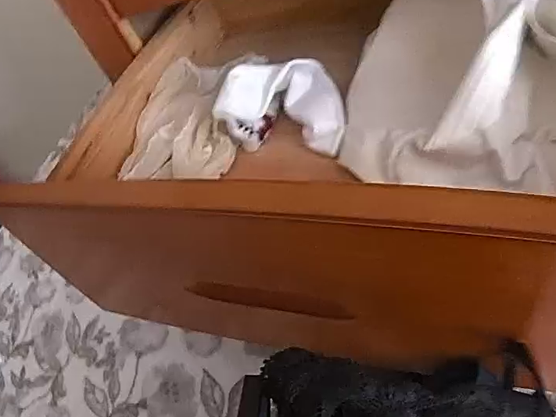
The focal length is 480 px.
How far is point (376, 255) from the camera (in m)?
0.180
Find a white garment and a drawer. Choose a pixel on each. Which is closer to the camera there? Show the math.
White garment: pixel (247, 105), depth ~ 32.5 cm
Drawer: pixel (278, 253), depth ~ 20.4 cm
Depths: 20.4 < 32.5
Answer: drawer
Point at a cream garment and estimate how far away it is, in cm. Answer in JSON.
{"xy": [473, 87], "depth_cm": 24.3}
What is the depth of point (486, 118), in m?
0.243
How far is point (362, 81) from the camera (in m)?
0.332
